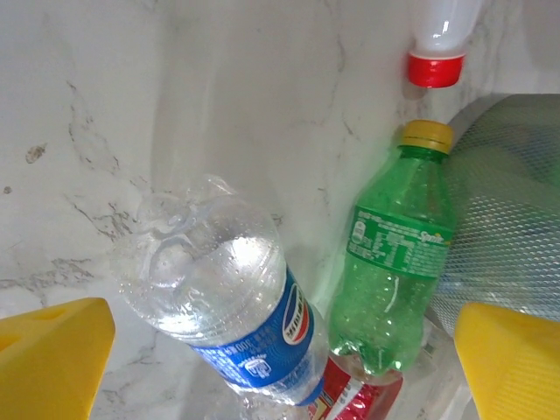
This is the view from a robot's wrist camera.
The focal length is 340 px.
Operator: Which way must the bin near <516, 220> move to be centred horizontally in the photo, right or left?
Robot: left
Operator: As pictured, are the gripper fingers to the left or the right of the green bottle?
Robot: left
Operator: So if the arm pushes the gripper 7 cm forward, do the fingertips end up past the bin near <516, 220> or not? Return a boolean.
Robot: False
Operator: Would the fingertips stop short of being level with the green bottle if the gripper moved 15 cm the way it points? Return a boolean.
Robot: False
